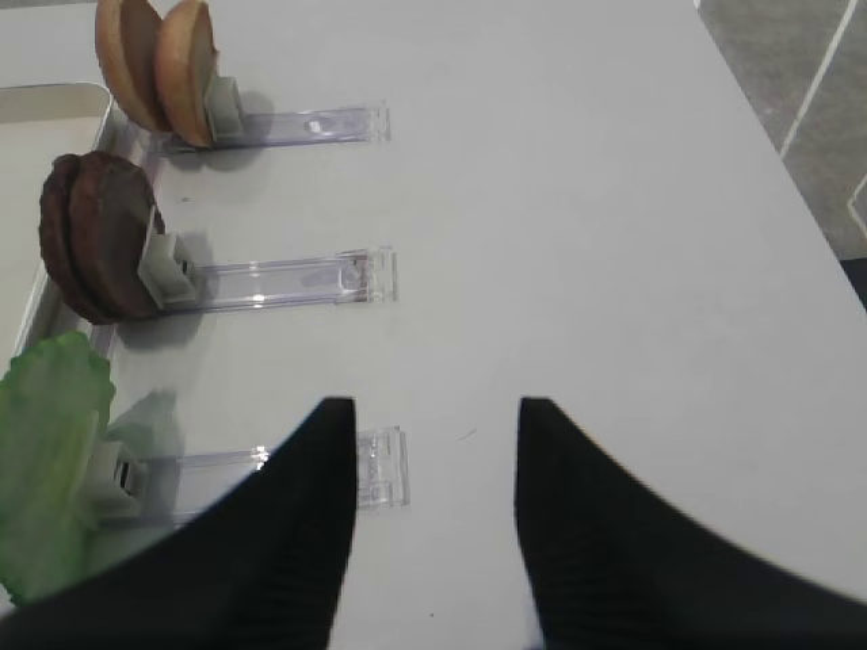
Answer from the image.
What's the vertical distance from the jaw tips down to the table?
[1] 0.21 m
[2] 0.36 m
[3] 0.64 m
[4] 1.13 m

1

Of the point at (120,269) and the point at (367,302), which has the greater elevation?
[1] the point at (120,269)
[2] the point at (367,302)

1

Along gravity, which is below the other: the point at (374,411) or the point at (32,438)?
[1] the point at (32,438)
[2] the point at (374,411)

2

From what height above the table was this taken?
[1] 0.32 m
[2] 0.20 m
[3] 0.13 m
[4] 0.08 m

1

